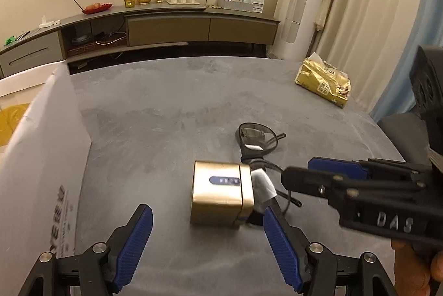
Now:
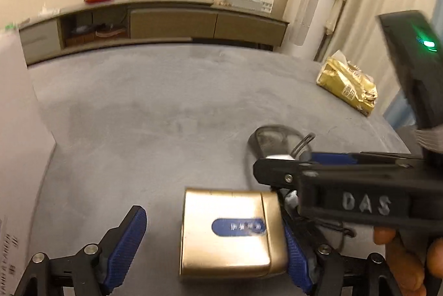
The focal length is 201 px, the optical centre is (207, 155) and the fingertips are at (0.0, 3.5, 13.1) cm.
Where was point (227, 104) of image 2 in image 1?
[217, 106]
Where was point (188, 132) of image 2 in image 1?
[189, 128]
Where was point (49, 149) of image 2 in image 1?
[88, 146]
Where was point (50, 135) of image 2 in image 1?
[89, 137]
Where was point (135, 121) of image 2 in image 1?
[150, 122]
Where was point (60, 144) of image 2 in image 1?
[94, 142]
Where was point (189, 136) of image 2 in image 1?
[190, 131]
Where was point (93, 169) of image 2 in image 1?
[123, 157]
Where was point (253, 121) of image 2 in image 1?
[238, 118]
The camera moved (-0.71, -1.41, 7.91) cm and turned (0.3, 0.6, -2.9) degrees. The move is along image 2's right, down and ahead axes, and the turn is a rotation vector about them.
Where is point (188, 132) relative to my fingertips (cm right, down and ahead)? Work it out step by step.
Match in image 1: (189, 128)
Lens distortion: small
Without the rotation = (189, 128) rotated by (-0.3, -0.6, 2.9) degrees = (188, 128)
Shift in y = 128 - 132 = -4 px, too small to triangulate
Depth by eye ≈ 19.4 cm
Right of the camera = (x - centre x) × depth / focal length = (188 - 207) × 19.4 / 201 = -1.8 cm
Down from the camera = (y - centre y) × depth / focal length = (132 - 155) × 19.4 / 201 = -2.2 cm
From the fingertips = (right, down, depth) - fingertips = (-1.8, -2.2, 19.4) - (0.0, 3.5, 13.1) = (-1.8, -5.7, 6.3) cm
Would closing now pinch that exact spot? no
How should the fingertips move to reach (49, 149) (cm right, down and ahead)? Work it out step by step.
Match in image 1: (88, 146)
Lens distortion: too large to triangulate
Depth by eye ≈ 14.5 cm
Right of the camera ≈ -14.8 cm
Down from the camera ≈ -0.6 cm
From the fingertips = (right, down, depth) - fingertips = (-14.8, -0.6, 14.5) - (0.0, 3.5, 13.1) = (-14.8, -4.1, 1.4) cm
Would closing now pinch that exact spot? no
